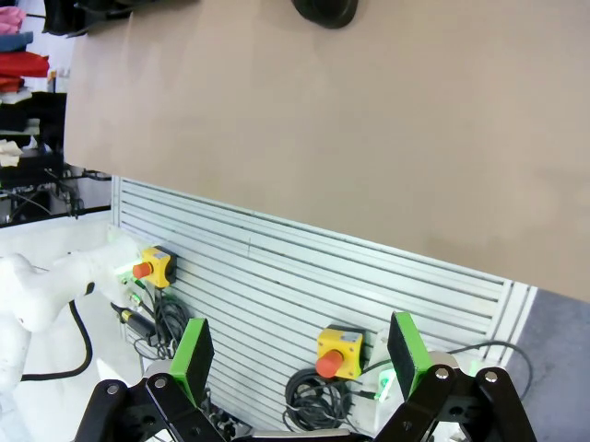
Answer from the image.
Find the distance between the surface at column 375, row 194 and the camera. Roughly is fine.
0.39 m
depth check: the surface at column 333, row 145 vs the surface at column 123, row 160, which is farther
the surface at column 123, row 160
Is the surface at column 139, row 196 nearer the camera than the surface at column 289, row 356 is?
no
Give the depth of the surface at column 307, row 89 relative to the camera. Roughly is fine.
0.41 m
